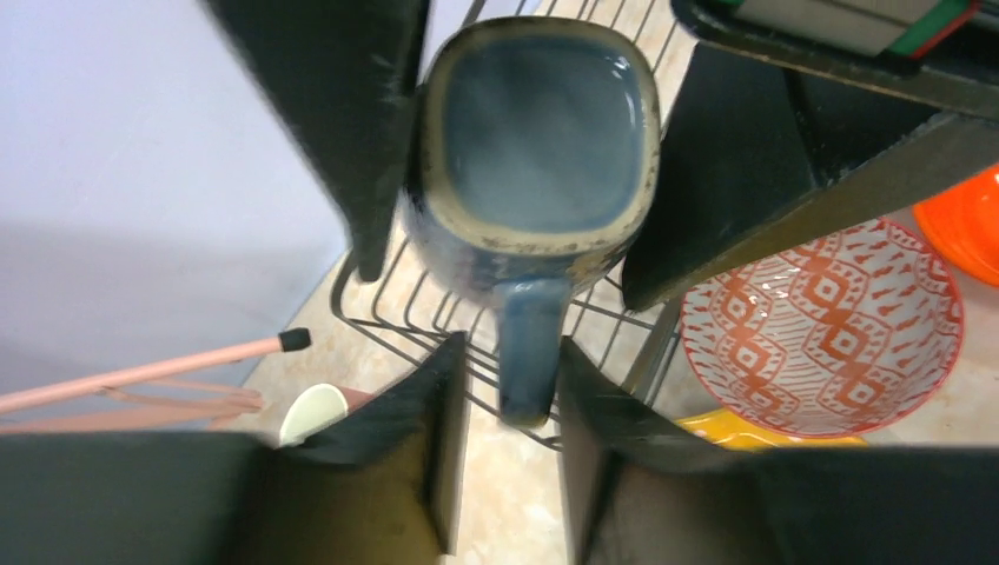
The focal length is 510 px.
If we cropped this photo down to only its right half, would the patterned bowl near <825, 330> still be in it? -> Yes
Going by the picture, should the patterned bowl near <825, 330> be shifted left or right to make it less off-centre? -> Left
